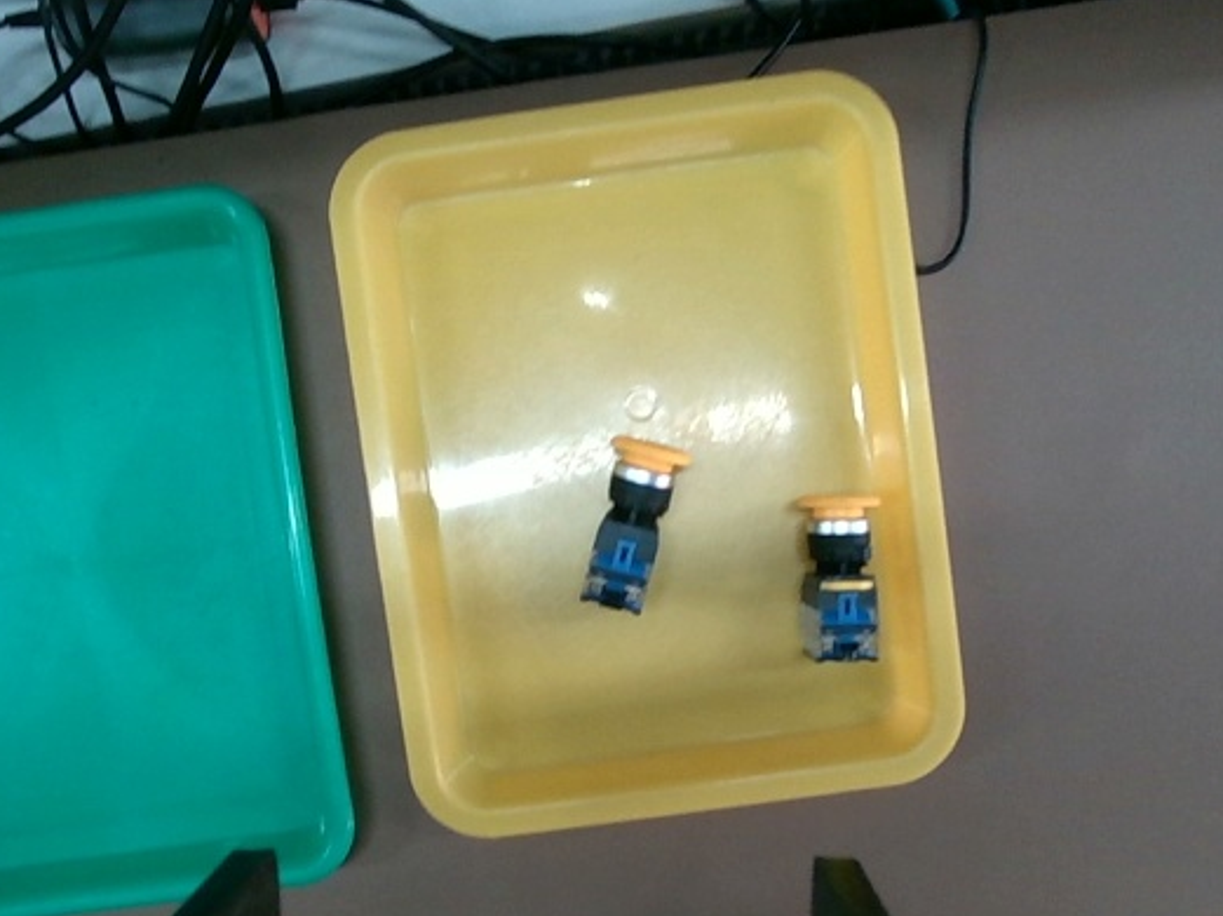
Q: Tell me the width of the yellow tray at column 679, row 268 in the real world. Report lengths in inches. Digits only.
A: 10.4
